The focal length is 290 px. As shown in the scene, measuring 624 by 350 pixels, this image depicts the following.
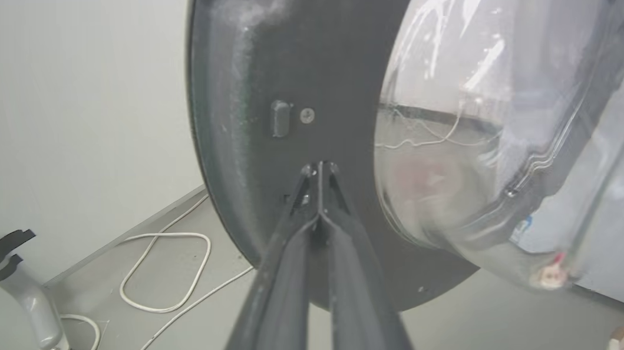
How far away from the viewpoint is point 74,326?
0.667 m

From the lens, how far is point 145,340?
2.025ft

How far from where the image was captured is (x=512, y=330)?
524 mm

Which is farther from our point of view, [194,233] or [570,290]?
[194,233]

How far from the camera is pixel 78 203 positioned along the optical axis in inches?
28.64

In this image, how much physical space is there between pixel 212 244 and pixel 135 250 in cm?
22.9

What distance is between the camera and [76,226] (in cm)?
74.6

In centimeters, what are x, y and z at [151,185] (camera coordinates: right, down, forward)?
(-45.0, 2.9, 83.1)

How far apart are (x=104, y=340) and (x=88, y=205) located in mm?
322

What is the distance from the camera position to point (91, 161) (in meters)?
0.711

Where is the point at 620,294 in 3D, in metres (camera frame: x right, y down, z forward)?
(0.551, 0.217, 0.478)

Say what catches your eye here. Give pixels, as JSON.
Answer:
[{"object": "grey stand", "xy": [26, 303]}, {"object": "white cable", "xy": [165, 270]}]

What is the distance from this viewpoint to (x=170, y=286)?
716mm

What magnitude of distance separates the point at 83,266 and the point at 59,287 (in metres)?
0.070

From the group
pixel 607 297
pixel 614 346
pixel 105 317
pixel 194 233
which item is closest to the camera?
pixel 614 346

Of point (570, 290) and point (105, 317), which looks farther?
point (105, 317)

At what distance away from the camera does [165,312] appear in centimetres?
66.2

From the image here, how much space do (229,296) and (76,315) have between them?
36.5 cm
